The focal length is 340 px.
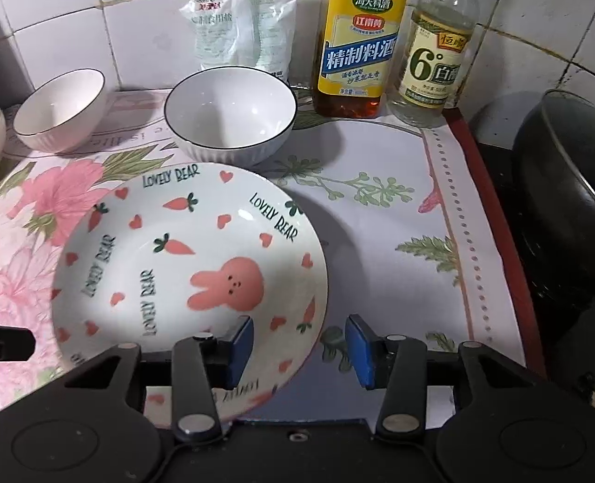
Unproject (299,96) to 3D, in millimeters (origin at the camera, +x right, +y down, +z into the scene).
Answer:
(2, -173, 387)

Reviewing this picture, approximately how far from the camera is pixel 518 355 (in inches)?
9.49

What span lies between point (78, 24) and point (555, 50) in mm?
604

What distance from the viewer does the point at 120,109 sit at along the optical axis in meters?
0.36

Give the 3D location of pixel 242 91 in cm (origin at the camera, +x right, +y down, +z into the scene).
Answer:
(-5.5, -14.9, 31.8)

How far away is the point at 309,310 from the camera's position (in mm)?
217

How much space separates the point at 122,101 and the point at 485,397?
458 mm

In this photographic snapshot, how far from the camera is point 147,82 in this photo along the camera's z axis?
1.255ft

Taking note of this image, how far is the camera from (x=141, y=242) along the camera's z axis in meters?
0.25

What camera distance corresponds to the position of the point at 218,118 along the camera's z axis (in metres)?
0.32

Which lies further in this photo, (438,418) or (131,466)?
(438,418)

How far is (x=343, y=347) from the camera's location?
0.24 metres

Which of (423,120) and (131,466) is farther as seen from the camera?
(423,120)

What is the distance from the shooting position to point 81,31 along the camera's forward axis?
11.92 inches

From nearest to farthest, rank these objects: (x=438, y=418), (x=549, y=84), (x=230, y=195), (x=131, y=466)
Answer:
(x=131, y=466) < (x=438, y=418) < (x=230, y=195) < (x=549, y=84)

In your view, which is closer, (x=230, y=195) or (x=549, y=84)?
(x=230, y=195)

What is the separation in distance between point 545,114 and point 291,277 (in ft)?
0.97

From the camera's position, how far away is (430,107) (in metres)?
0.35

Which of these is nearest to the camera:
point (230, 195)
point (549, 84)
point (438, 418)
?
point (438, 418)

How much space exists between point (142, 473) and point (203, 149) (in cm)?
24.4

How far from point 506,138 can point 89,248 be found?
55.4 centimetres

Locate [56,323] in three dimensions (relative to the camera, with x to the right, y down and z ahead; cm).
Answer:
(-16.3, 5.5, 18.8)

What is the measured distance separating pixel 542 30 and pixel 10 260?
649 mm
